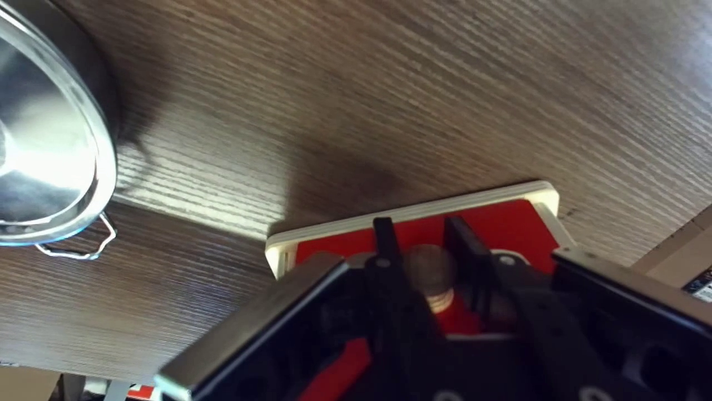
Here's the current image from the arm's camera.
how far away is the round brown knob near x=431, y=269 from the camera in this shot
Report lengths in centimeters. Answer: 16.1
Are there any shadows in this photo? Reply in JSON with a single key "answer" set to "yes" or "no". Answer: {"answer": "yes"}
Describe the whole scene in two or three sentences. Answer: A dark gripper reaches over a red board with a pale wooden edge, with a round brown knob between its fingers. A shiny metal container with a wire handle is partly visible on the left. Everything rests on a brown wood-grain surface.
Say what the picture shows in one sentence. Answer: The picture shows a gripper over a red board with a pale edge on a wood-grain surface, with a round metal container to the left.
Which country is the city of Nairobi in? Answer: Nairobi is in Kenya.
